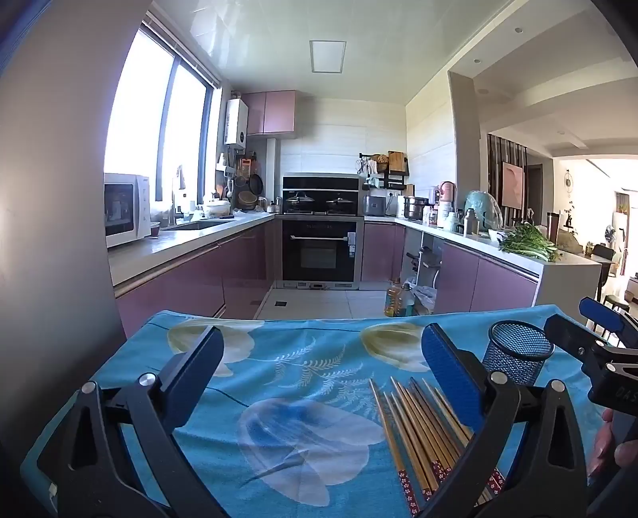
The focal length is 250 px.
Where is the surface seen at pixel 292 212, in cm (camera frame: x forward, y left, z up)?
(259.8, 31.3, 47.8)

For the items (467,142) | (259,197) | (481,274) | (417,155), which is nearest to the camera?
(481,274)

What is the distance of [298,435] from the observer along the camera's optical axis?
7.78 inches

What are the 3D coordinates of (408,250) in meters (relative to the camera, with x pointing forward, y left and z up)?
(2.165, -0.794, 0.061)

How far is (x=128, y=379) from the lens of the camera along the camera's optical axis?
0.217 meters

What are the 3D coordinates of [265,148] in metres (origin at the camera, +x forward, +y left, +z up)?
(2.750, 0.684, 1.331)

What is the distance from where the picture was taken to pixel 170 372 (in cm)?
6.7

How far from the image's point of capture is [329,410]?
0.235 meters

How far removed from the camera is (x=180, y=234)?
0.975 meters

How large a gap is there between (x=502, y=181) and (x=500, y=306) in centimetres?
314.9

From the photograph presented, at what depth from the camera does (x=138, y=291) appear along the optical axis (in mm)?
509

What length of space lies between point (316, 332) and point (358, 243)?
2.161 m

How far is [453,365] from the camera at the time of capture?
76 millimetres

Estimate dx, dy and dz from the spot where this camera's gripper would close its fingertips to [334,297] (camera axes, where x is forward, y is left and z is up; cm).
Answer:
(229.3, -13.0, -36.2)

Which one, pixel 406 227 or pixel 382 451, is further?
pixel 406 227

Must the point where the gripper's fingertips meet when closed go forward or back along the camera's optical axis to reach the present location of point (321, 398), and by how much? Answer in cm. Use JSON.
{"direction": "forward", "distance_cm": 12.3}

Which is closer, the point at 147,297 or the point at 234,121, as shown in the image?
the point at 147,297

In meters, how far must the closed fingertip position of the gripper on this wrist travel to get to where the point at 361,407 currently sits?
0.180

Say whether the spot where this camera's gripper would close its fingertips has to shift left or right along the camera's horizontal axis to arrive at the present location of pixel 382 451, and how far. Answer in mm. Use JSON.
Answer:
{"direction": "right", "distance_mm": 58}

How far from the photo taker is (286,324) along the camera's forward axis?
397 millimetres

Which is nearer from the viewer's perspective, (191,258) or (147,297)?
(147,297)

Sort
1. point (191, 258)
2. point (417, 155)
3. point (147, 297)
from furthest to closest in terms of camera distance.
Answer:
point (417, 155) > point (191, 258) > point (147, 297)

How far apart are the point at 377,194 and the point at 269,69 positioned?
191.1 centimetres

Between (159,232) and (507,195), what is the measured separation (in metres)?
4.168

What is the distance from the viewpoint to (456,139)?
1615mm

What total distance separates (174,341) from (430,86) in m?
2.743

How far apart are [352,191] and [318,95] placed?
1309 mm
